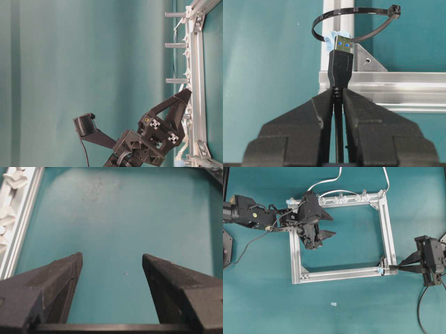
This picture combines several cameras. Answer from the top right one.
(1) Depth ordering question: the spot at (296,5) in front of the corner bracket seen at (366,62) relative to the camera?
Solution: no
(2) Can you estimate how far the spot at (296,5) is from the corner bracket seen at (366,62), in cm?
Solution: 11.1
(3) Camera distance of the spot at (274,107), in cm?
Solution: 22.1
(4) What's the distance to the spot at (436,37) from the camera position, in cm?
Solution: 23.9
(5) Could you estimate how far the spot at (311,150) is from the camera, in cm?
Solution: 6.8
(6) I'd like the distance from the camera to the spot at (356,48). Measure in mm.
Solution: 209
